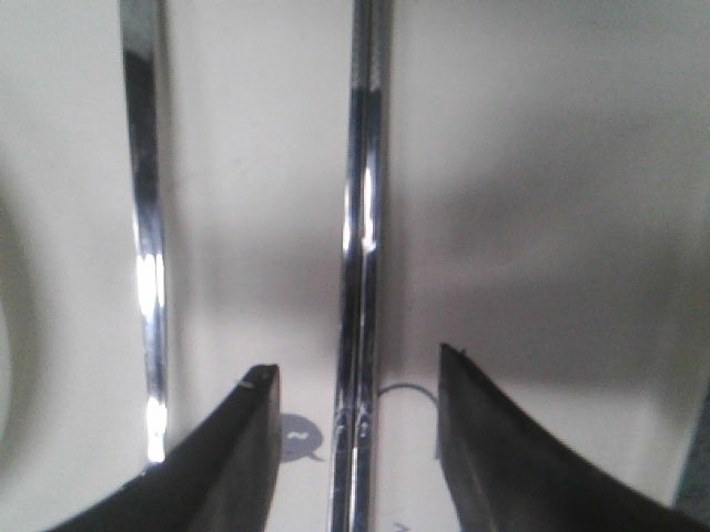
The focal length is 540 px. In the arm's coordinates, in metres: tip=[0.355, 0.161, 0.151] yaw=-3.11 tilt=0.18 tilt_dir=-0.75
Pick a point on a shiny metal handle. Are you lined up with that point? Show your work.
Shiny metal handle: pixel (356, 398)
Going straight down, the gripper lands at: (379, 340)
Offset right in the image ≈ -0.008 m
Offset up in the image ≈ -0.018 m
Image right, in the arm's axes = (cos(yaw), sin(yaw)) = (cos(-3.11), sin(-3.11)) = (-1.000, -0.032)
Image up, in the arm's axes = (-sin(yaw), cos(yaw)) = (0.032, -1.000)
Move = offset right · image right + offset up · image up = -0.008 · (-1.000, -0.032) + (-0.018) · (0.032, -1.000) = (0.007, 0.018) m
Target = tip + move = (0.355, 0.161) + (0.007, 0.018) = (0.362, 0.179) m
Distance to move = √(0.007² + 0.018²) = 0.019 m
Lined up (within 0.02 m)? 0.019 < 0.02, so yes
